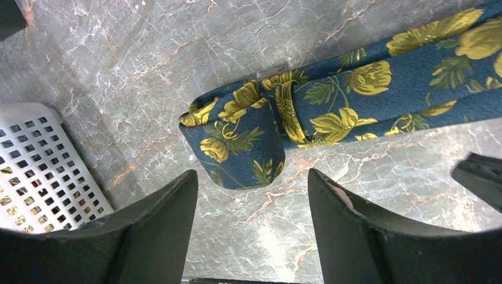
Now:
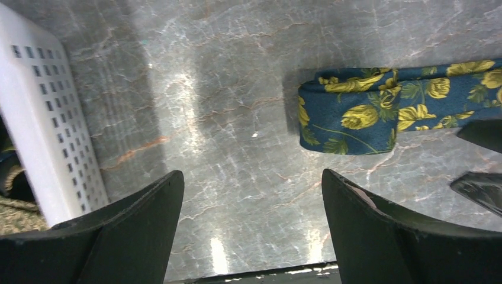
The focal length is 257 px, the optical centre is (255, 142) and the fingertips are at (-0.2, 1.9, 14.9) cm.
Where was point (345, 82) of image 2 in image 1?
[187, 115]
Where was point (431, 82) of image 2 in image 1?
[355, 73]
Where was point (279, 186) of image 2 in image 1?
[230, 205]
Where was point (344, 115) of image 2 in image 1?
[201, 149]
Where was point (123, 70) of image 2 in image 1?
[89, 118]
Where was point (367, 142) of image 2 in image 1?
[233, 177]
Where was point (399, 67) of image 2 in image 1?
[315, 60]
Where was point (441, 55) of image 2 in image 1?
[375, 25]
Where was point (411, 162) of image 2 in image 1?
[380, 178]
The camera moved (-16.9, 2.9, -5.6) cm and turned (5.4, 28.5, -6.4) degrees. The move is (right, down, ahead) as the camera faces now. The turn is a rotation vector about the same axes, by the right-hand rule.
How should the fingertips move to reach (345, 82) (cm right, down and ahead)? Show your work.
Same point in image 1: (187, 115)
Lens distortion: small
Corrected for the turn = (187, 115) rotated by (-5.4, -28.5, 6.4) degrees = (18, 117)
Disparity in x = 18 − 345 = -327 px
Pixels from centre = 18 − 255 = -237 px
Depth = (focal length × move right − pixels from centre × move ahead) / disparity = (257 × (-16.9) − (-237) × (-5.6)) / (-327) = (-4343.3 − 1327.2) / (-327) = -5670.5 / (-327) = 17.3 cm
Right of the camera = (x − centre x) × depth / focal length = (345 − 255) × 17.3 / 257 = 6.1 cm
Down from the camera = (y − centre y) × depth / focal length = (82 − 142) × 17.3 / 257 = -4.0 cm
From the fingertips = (right, down, depth) − fingertips = (6.1, -4.0, 17.3) − (-0.2, 1.9, 14.9) = (6.3, -5.9, 2.4) cm
Would the fingertips close on that exact spot? no
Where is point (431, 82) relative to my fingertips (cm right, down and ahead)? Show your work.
Same point in image 1: (355, 73)
Lens distortion: small
Corrected for the turn = (355, 73) rotated by (-5.4, -28.5, 6.4) degrees = (227, 106)
Disparity in x = 227 − 431 = -204 px
Pixels from centre = 227 − 255 = -28 px
Depth = (focal length × move right − pixels from centre × move ahead) / disparity = (257 × (-16.9) − (-28) × (-5.6)) / (-204) = (-4343.3 − 156.8) / (-204) = -4500.1 / (-204) = 22.1 cm
Right of the camera ≈ 15.4 cm
Down from the camera ≈ -5.3 cm
From the fingertips = (right, down, depth) − fingertips = (15.4, -5.3, 22.1) − (-0.2, 1.9, 14.9) = (15.6, -7.2, 7.2) cm
Would the fingertips close on that exact spot? no
